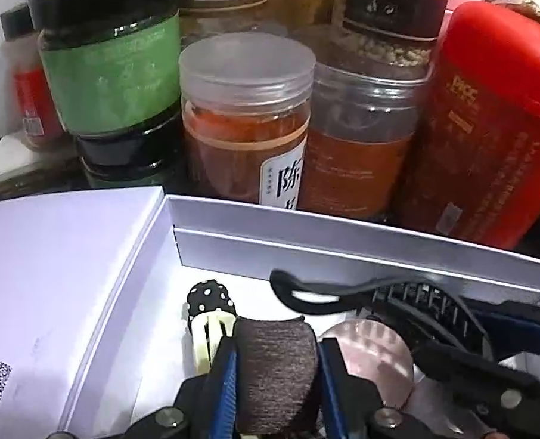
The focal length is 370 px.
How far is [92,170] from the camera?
18.8 cm

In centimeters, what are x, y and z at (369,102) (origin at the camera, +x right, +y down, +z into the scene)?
(4.7, -5.7, 16.7)

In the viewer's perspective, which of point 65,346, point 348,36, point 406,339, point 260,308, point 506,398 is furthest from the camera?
point 260,308

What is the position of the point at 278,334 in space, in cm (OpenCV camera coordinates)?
(0.2, 3.6, 11.2)

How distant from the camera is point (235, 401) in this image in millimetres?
102

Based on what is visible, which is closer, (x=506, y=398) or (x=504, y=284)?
(x=506, y=398)

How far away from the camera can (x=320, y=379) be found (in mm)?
106

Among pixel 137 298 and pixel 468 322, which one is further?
pixel 137 298

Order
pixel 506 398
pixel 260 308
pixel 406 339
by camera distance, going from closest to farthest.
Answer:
pixel 506 398, pixel 406 339, pixel 260 308

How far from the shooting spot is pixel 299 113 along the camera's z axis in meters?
0.153

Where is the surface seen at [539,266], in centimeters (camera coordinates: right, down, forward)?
(14.3, 2.2, 15.6)

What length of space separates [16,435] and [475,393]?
6.41 inches

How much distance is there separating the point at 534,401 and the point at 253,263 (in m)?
0.149

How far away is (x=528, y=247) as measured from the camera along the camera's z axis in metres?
0.235

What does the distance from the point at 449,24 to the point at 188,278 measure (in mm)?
202

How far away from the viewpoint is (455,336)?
0.412ft

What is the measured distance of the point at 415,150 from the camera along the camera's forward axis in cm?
20.1

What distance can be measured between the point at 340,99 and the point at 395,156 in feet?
0.162

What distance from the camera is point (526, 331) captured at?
0.108 metres

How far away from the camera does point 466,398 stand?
3.91 inches

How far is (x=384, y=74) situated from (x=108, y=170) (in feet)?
0.488

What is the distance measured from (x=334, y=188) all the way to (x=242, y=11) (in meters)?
0.111

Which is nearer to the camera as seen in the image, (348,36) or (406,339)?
(406,339)
